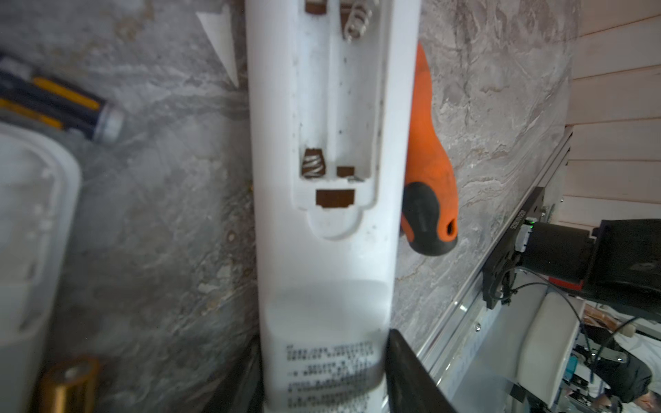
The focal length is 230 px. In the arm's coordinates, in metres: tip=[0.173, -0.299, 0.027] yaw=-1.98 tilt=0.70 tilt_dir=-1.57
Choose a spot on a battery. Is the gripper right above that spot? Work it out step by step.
Battery: pixel (74, 104)
Where the gripper would land: (321, 347)
Error right in the image ≈ -0.059 m
Error up in the image ≈ 0.081 m
Image right, in the arm's axes = (cos(yaw), sin(yaw)) = (cos(-1.98), sin(-1.98)) = (-0.398, -0.917)
Image up, in the arm's axes = (-sin(yaw), cos(yaw)) = (0.917, -0.398)
Move = error right · image right + error up · image up = -0.059 · (-0.398, -0.917) + 0.081 · (0.917, -0.398) = (0.098, 0.022) m
New position = tip + move = (0.173, -0.299) + (0.098, 0.022) = (0.271, -0.277) m
Length of the move = √(0.098² + 0.022²) = 0.100 m
Lined up (within 0.02 m)? 0.100 ≥ 0.02, so no
